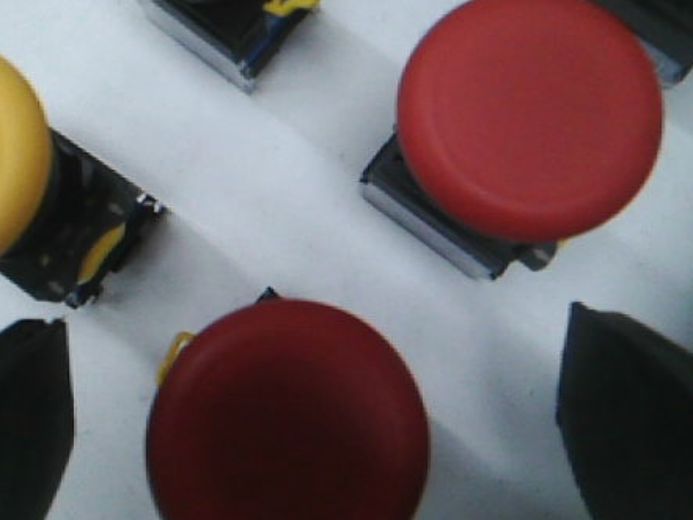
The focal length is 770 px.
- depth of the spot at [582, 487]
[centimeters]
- 11.3 centimetres
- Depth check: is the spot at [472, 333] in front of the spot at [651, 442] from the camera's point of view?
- no
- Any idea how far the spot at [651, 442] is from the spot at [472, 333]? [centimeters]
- 8.8 centimetres
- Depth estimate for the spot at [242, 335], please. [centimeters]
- 10.6 centimetres
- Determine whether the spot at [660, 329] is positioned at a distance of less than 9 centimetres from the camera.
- no
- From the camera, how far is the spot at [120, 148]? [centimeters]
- 18.5 centimetres
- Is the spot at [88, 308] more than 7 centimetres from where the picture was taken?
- yes
